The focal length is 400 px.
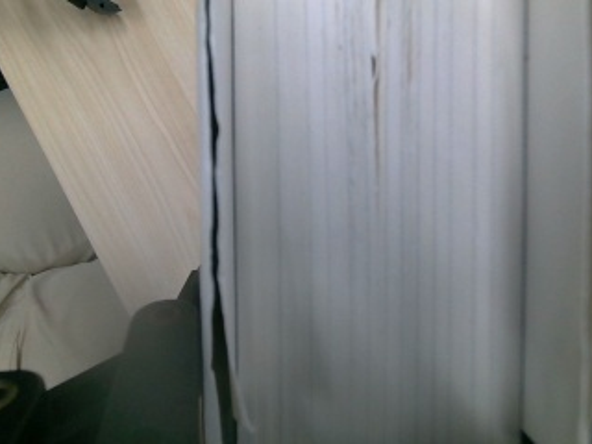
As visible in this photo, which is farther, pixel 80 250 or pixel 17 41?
pixel 80 250

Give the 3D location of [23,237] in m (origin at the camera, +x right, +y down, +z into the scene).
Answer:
(-0.260, 0.015, 0.382)

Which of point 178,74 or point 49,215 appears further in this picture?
point 49,215

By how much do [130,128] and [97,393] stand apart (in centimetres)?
25.0

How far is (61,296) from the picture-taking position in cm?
37.0

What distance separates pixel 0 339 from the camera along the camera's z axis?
0.347 metres

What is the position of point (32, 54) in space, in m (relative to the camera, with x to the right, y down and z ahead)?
(-0.186, -0.119, 0.283)

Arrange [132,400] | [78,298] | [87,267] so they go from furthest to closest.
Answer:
[87,267] > [78,298] > [132,400]

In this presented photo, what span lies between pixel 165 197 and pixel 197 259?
49 mm

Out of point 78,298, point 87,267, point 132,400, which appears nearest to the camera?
point 132,400

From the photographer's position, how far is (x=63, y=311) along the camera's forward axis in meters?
0.360

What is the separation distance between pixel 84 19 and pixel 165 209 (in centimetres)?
14.7

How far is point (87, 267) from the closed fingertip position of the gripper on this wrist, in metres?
0.371

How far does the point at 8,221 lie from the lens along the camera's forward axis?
374 mm

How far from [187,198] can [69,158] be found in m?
0.090

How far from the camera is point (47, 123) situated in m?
0.282

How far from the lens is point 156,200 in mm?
277

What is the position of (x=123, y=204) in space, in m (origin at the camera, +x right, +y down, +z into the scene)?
(-0.120, -0.012, 0.279)

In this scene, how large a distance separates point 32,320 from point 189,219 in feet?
0.656

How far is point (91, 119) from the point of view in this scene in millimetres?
280

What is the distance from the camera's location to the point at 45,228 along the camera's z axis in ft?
1.277

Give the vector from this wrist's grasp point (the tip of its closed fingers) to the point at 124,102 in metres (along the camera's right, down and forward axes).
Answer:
(-0.128, -0.089, 0.166)

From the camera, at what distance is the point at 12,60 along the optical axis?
28.3cm

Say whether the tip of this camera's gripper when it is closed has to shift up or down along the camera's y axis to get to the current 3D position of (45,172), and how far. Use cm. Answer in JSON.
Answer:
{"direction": "up", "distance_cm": 5.3}

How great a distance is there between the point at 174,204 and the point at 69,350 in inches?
7.06

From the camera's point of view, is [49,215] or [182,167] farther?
[49,215]

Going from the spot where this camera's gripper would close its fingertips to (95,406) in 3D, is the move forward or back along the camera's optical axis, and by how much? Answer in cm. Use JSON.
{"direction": "back", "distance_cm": 5.3}
